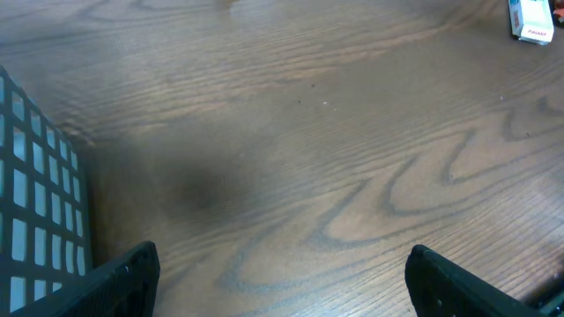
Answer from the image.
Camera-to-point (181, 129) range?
377 mm
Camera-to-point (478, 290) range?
64 mm
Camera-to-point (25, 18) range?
433 mm
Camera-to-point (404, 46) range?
492 mm
